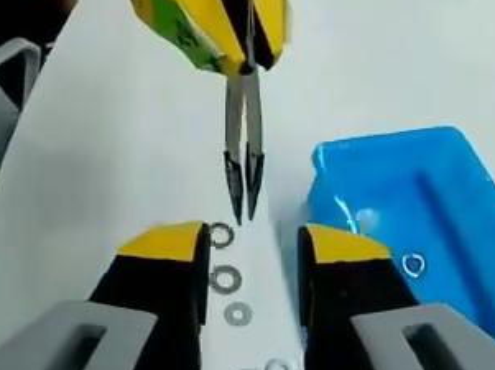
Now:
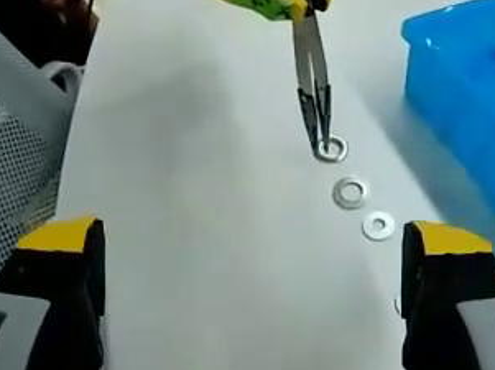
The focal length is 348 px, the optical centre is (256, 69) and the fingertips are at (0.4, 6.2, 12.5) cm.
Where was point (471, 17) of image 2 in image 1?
[395, 148]
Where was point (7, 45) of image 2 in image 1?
out of view
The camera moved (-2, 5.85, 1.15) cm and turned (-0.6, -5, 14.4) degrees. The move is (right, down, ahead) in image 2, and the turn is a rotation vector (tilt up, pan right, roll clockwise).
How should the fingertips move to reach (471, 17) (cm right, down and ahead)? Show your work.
In image 1: (395, 148)
Lens distortion: too large to triangulate
Depth ≈ 20.0 cm
Right of the camera ≈ 14.4 cm
Down from the camera ≈ -3.5 cm
From the fingertips = (right, down, depth) − fingertips = (14.4, -3.5, 20.0) − (0.4, 6.2, 12.5) = (14.0, -9.7, 7.5) cm
Would closing now pinch that exact spot? no
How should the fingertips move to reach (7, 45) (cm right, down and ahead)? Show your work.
In image 1: out of view, so can't triangulate
Depth ≈ 22.2 cm
Right of the camera ≈ -19.6 cm
Down from the camera ≈ -1.9 cm
From the fingertips = (right, down, depth) − fingertips = (-19.6, -1.9, 22.2) − (0.4, 6.2, 12.5) = (-20.0, -8.1, 9.7) cm
Would closing now pinch that exact spot? no
